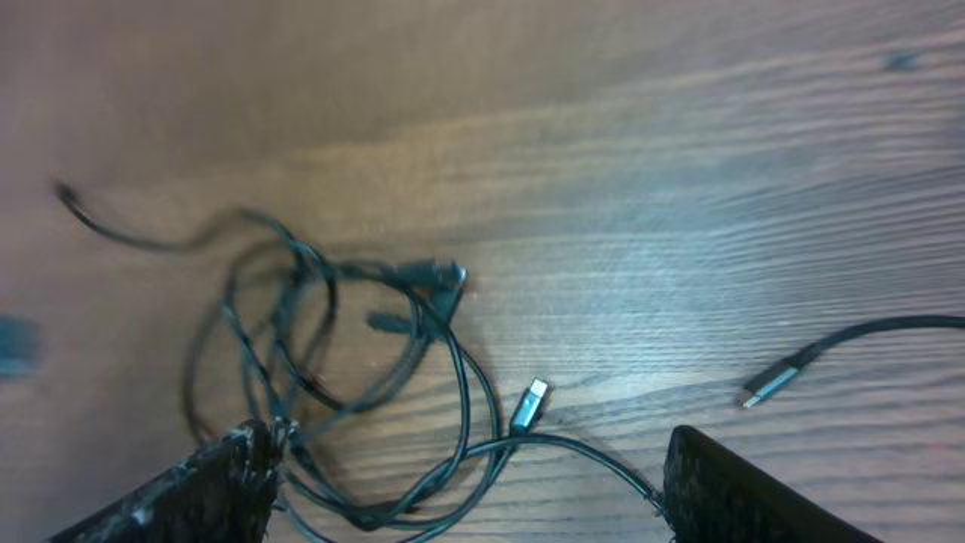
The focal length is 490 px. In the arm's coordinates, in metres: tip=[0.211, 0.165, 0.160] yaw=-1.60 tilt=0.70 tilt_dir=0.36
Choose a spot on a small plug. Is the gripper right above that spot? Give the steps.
Small plug: at (528, 412)
Where the gripper would land: (577, 403)
Offset right in the image ≈ -0.024 m
Offset up in the image ≈ -0.005 m
Image right, in the arm's axes = (cos(yaw), sin(yaw)) = (cos(-1.60), sin(-1.60)) = (-0.029, -1.000)
Image up, in the arm's axes = (-sin(yaw), cos(yaw)) = (1.000, -0.029)
Move = offset right × image right + offset up × image up = -0.024 × (-0.029, -1.000) + (-0.005) × (1.000, -0.029) = (-0.004, 0.024) m
New position = tip + move = (0.211, 0.165) + (-0.004, 0.024) = (0.207, 0.189) m
Distance to move = √((-0.004)² + 0.024²) = 0.024 m
Lined up (within 0.02 m)? 0.024 ≥ 0.02, so no
